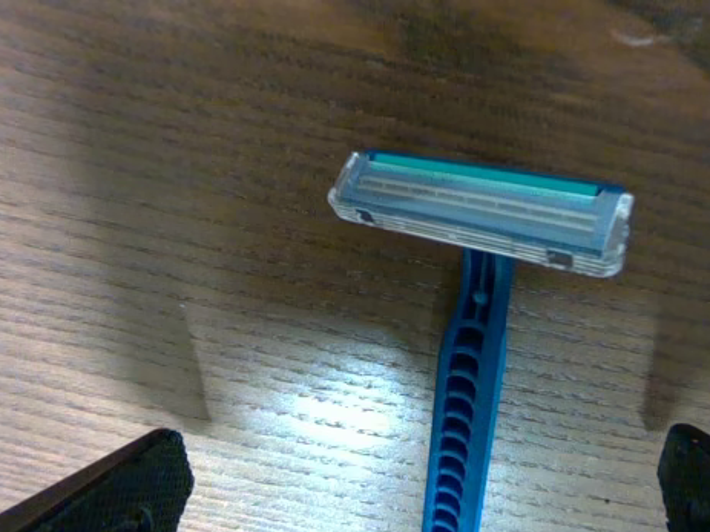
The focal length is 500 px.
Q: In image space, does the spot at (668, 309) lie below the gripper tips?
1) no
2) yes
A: 1
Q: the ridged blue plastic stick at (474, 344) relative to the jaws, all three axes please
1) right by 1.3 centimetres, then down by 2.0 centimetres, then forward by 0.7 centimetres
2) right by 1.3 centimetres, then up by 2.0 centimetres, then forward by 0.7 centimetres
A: 2
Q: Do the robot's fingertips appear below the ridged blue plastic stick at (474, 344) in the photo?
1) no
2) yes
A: 2
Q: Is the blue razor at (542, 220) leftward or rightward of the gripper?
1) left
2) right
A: 2
